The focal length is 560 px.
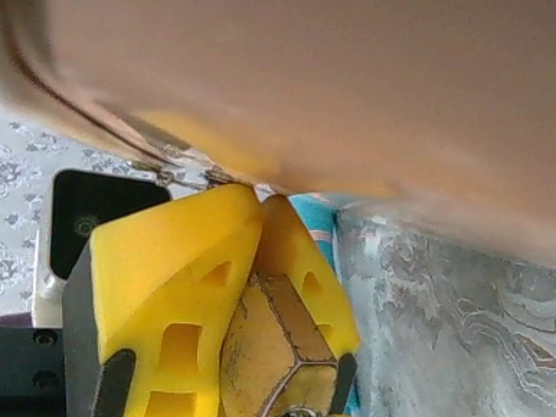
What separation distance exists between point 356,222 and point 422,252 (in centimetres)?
12.7

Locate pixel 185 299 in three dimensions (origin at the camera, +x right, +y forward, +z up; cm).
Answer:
(-1.7, 10.4, -1.7)

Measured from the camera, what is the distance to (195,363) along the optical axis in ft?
0.359

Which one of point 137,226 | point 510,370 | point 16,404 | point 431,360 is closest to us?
point 137,226

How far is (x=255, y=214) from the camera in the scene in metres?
0.108

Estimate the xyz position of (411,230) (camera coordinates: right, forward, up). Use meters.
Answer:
(0.072, 0.299, -0.012)

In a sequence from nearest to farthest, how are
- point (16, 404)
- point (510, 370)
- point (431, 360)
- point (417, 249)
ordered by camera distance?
point (16, 404) → point (510, 370) → point (431, 360) → point (417, 249)

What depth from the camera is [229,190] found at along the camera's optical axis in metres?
0.115

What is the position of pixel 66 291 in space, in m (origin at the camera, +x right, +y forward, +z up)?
(-0.051, 0.138, -0.020)

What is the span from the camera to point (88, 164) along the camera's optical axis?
0.699 meters

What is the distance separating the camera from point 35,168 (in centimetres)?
69.1

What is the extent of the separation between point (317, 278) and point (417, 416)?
0.203 m

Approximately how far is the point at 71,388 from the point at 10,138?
64.7 centimetres

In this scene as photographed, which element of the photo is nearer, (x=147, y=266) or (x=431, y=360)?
(x=147, y=266)

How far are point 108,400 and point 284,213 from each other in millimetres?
48

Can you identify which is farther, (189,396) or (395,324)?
(395,324)

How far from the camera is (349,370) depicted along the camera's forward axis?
0.127 m

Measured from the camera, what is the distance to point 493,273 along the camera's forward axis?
8.26 inches

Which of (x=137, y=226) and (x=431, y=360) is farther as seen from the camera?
(x=431, y=360)

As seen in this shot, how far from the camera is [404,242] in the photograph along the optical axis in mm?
309

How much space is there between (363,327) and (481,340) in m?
0.171

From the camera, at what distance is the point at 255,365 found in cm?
9.8
